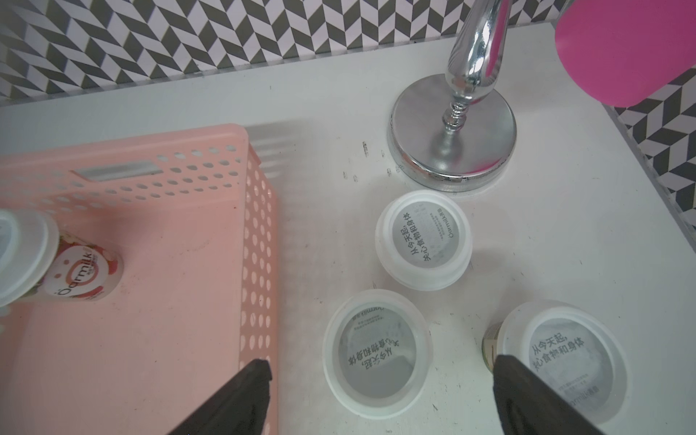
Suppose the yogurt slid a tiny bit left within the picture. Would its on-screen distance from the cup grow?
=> yes
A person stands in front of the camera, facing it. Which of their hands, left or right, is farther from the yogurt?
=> left
